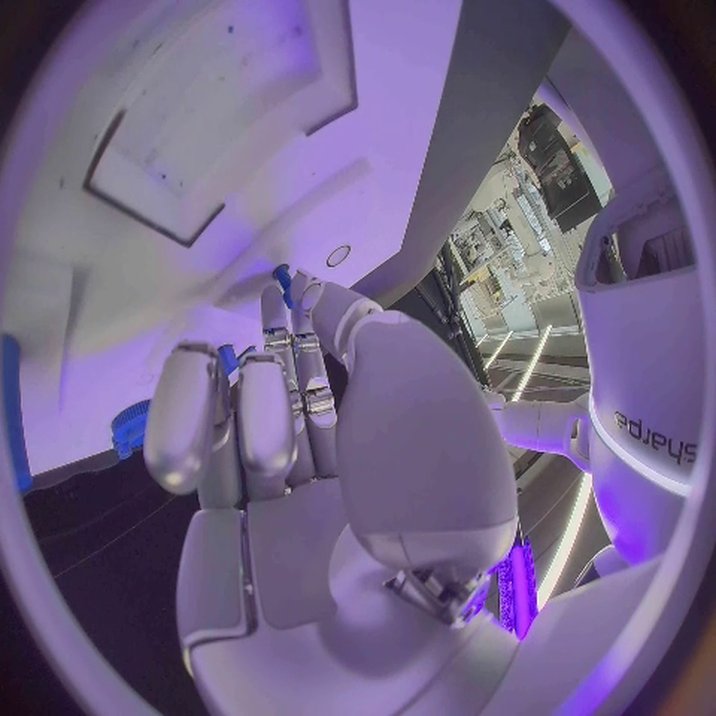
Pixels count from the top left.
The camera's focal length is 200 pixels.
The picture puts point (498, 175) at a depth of 1.473 m.
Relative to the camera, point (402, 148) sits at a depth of 0.094 m.
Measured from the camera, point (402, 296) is 0.600 m away.
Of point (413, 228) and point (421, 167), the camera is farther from point (413, 228).
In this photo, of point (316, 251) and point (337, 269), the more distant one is point (337, 269).
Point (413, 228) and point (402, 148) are 0.133 m apart.
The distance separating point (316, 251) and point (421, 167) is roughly 0.095 m.
